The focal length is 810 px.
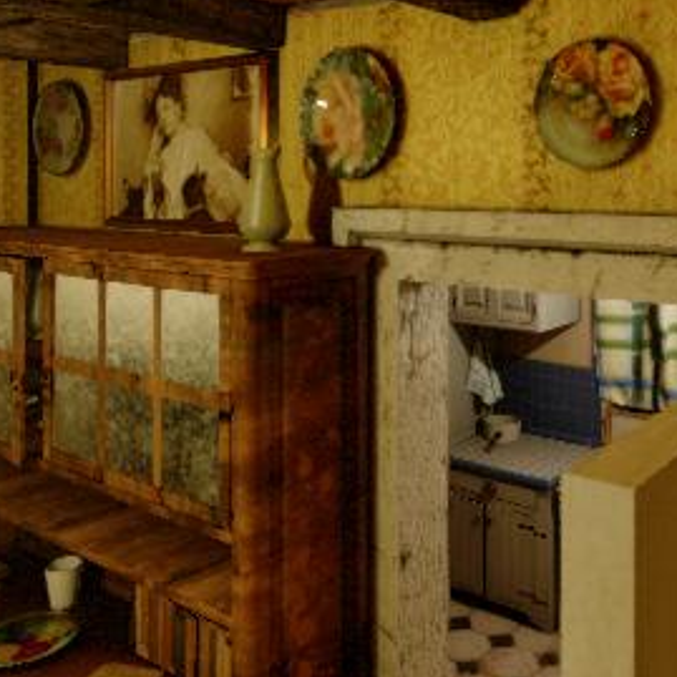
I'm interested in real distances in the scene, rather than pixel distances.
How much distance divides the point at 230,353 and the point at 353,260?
40 centimetres

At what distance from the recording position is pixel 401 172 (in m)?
2.18

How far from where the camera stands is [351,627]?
2.39m

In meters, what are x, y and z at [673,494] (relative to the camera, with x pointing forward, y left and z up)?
(0.77, -0.32, -0.15)

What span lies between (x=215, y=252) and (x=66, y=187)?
1488 mm

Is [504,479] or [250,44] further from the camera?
[504,479]

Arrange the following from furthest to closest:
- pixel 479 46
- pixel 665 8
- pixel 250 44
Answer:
1. pixel 250 44
2. pixel 479 46
3. pixel 665 8

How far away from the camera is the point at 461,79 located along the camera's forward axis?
6.50ft

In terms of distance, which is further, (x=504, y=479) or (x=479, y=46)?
(x=504, y=479)

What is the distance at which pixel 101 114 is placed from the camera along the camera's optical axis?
124 inches

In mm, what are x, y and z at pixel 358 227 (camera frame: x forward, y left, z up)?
(2214, -63, 312)

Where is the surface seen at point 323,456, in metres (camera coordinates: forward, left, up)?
(2.22, 0.02, -0.28)

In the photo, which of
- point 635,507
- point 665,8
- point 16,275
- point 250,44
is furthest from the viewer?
point 16,275

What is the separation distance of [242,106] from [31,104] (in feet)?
4.45

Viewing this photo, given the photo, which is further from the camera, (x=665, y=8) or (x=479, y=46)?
(x=479, y=46)

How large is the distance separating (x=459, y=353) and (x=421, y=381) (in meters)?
2.64

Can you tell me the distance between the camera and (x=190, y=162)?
9.20 ft

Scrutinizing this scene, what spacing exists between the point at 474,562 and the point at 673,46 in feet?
11.9

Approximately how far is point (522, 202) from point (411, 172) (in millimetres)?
363

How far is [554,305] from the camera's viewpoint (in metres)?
4.48

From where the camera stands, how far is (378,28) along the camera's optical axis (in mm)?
2151

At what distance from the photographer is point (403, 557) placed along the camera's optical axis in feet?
7.75

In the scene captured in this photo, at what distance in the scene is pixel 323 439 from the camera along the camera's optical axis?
7.26ft
